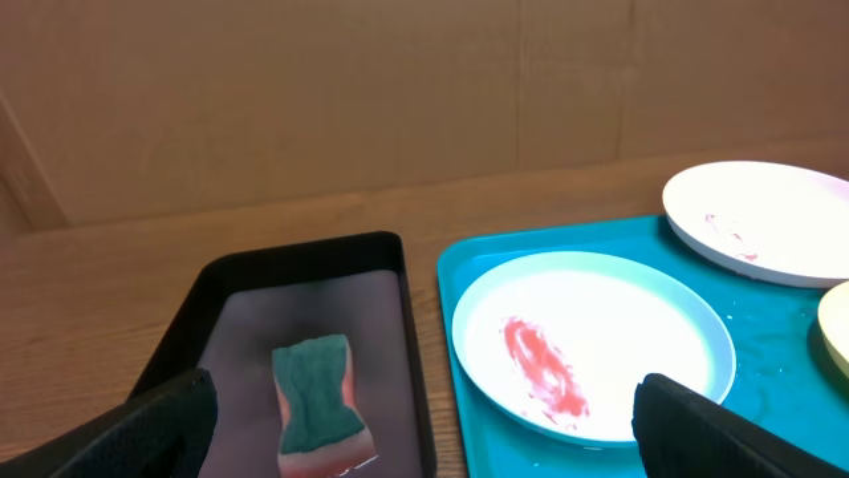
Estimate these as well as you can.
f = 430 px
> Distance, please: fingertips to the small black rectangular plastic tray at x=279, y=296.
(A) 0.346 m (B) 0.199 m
(A)
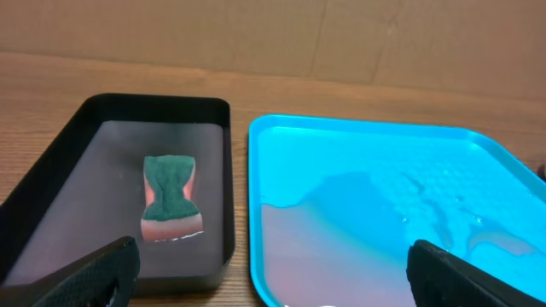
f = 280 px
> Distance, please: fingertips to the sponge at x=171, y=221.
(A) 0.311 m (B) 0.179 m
(B)
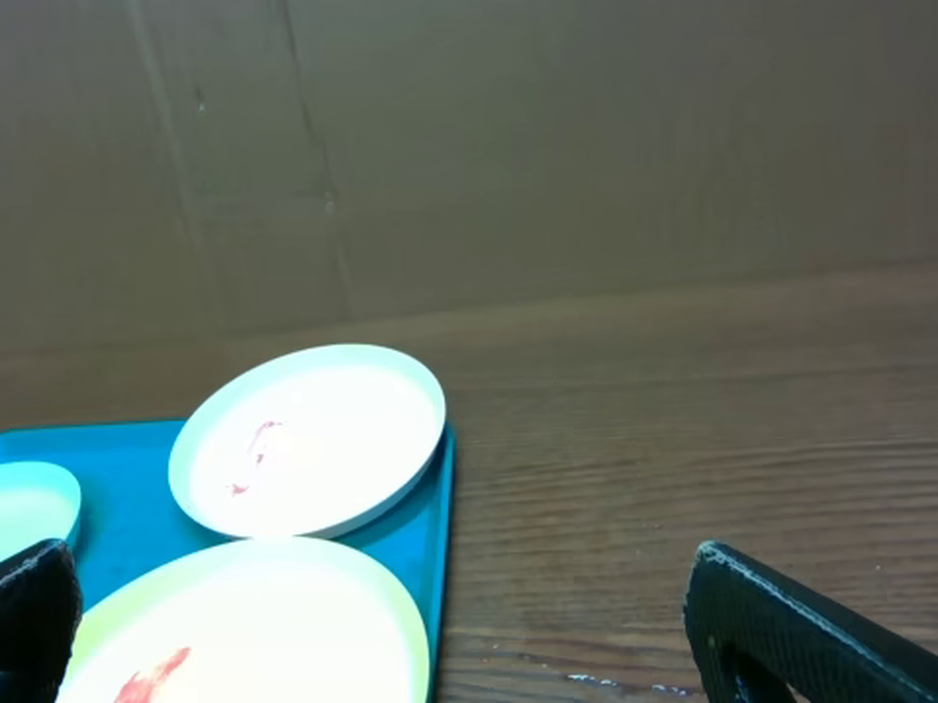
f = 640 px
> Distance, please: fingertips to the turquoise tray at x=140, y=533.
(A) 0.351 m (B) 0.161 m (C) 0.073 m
(A)
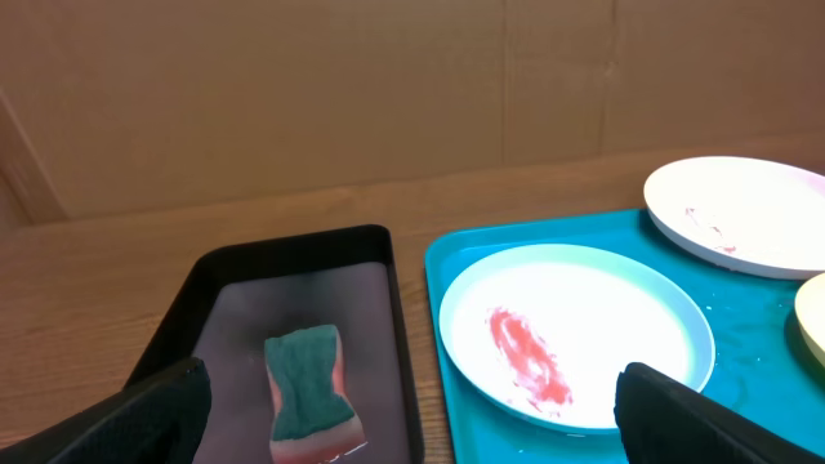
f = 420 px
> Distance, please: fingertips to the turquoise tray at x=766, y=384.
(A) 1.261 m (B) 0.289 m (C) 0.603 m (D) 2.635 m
(B)
